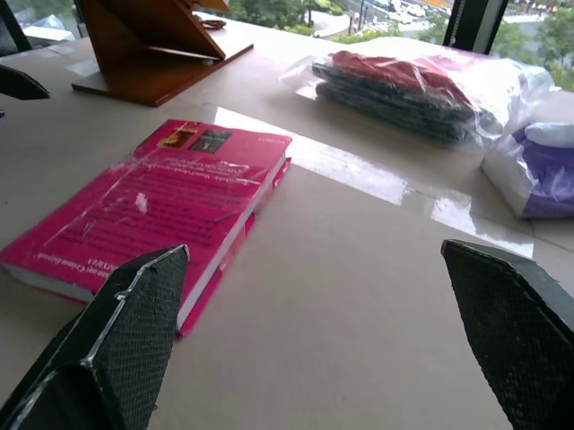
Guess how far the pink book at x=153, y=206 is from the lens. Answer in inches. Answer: approximately 9.6 inches
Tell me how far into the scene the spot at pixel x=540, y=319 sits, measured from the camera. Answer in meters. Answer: approximately 0.063 meters
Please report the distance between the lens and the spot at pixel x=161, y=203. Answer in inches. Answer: approximately 9.7 inches
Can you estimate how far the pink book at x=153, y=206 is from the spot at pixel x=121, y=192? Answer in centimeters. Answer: approximately 3.5 centimeters
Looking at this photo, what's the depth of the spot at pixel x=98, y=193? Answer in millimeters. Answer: approximately 259 millimeters
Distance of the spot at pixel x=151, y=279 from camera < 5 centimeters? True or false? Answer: false
